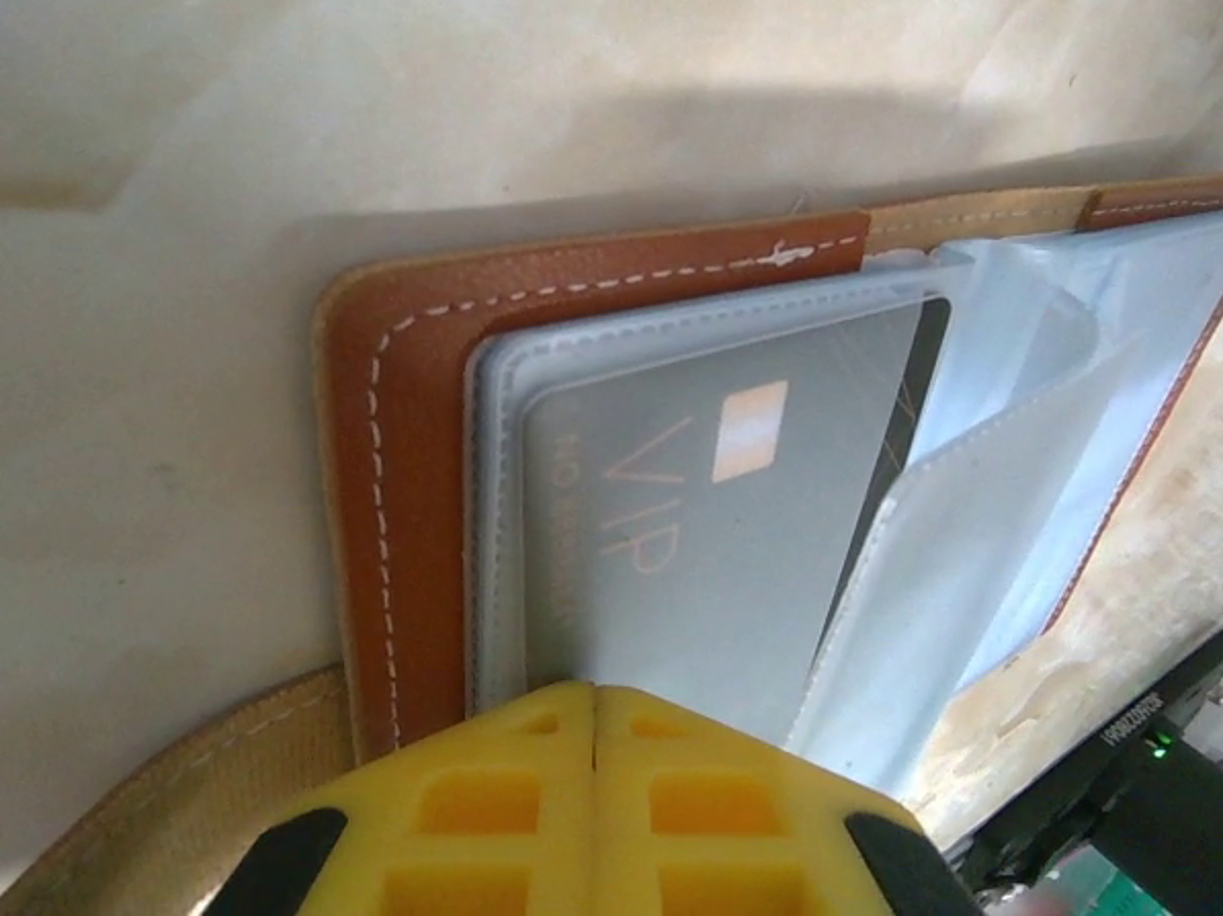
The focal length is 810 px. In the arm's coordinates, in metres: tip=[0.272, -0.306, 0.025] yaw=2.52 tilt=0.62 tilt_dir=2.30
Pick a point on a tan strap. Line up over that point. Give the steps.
Tan strap: at (173, 804)
Where the gripper would land: (549, 668)
Gap right in the image ≈ -0.042 m
Gap up in the image ≈ 0.009 m, ignoring height (the point only appears below the landing spot because of the viewpoint)
Image right, in the arm's axes = (cos(yaw), sin(yaw)) = (cos(2.52), sin(2.52)) = (-0.813, 0.582)
Image up, in the arm's axes = (-sin(yaw), cos(yaw)) = (-0.582, -0.813)
Move = gap right · image right + gap up · image up = -0.042 · (-0.813, 0.582) + 0.009 · (-0.582, -0.813) = (0.029, -0.032) m
Goal = tip + move = (0.272, -0.306) + (0.029, -0.032) = (0.301, -0.338) m
Length of the move = √(0.029² + (-0.032)²) = 0.043 m
Already lined up (within 0.02 m)? 0.043 ≥ 0.02, so no
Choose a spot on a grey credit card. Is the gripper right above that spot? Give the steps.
Grey credit card: at (705, 527)
Where the gripper would land: (549, 668)
Gap right in the image ≈ 0.015 m
Gap up in the image ≈ 0.022 m
Image right, in the arm's axes = (cos(yaw), sin(yaw)) = (cos(2.52), sin(2.52)) = (-0.813, 0.582)
Image up, in the arm's axes = (-sin(yaw), cos(yaw)) = (-0.582, -0.813)
Move = gap right · image right + gap up · image up = 0.015 · (-0.813, 0.582) + 0.022 · (-0.582, -0.813) = (-0.025, -0.009) m
Goal = tip + move = (0.272, -0.306) + (-0.025, -0.009) = (0.247, -0.315) m
Length of the move = √((-0.025)² + (-0.009)²) = 0.027 m
Lined up (within 0.02 m)? 0.027 ≥ 0.02, so no
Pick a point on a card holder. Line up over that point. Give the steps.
Card holder: at (408, 486)
Where the gripper would land: (549, 668)
Gap right in the image ≈ -0.016 m
Gap up in the image ≈ 0.038 m
Image right, in the arm's axes = (cos(yaw), sin(yaw)) = (cos(2.52), sin(2.52)) = (-0.813, 0.582)
Image up, in the arm's axes = (-sin(yaw), cos(yaw)) = (-0.582, -0.813)
Move = gap right · image right + gap up · image up = -0.016 · (-0.813, 0.582) + 0.038 · (-0.582, -0.813) = (-0.009, -0.040) m
Goal = tip + move = (0.272, -0.306) + (-0.009, -0.040) = (0.263, -0.346) m
Length of the move = √((-0.009)² + (-0.040)²) = 0.041 m
Already lined up (within 0.02 m)? 0.041 ≥ 0.02, so no
